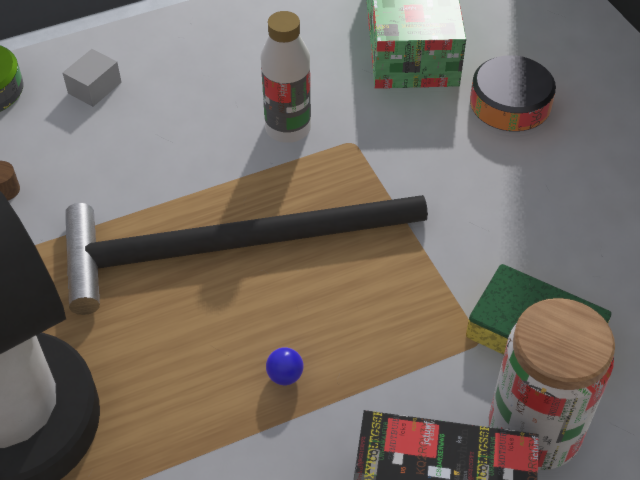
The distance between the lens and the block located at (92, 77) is 107.2 cm.
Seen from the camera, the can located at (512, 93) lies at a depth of 104.7 cm.
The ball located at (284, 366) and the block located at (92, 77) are 40.6 cm apart.
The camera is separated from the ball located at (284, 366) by 85.5 cm.
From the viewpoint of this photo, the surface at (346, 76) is 111.5 cm away.
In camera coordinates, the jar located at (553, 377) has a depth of 72.2 cm.
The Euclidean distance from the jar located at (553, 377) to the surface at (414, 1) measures 51.0 cm.
